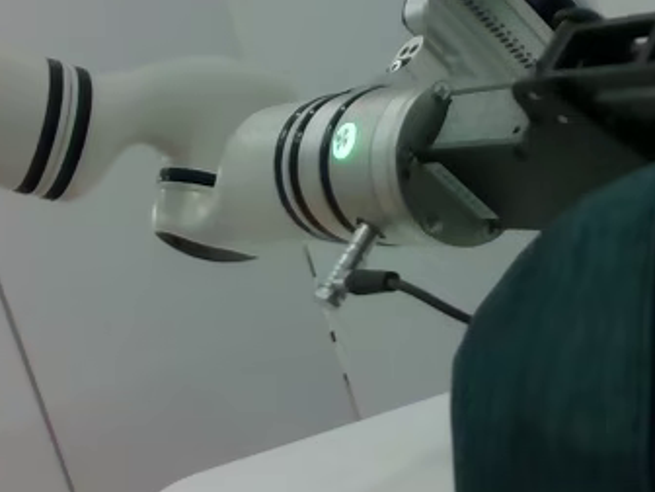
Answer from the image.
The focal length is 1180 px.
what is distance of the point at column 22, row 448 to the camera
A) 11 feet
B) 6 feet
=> B
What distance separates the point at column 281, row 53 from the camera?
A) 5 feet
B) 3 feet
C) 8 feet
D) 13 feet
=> A
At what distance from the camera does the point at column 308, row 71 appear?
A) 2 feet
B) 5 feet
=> B
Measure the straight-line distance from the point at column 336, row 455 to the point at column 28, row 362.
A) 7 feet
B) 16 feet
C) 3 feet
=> C
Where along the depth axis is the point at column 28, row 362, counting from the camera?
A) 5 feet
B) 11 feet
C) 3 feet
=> A
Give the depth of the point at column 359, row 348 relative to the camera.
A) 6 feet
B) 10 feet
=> A
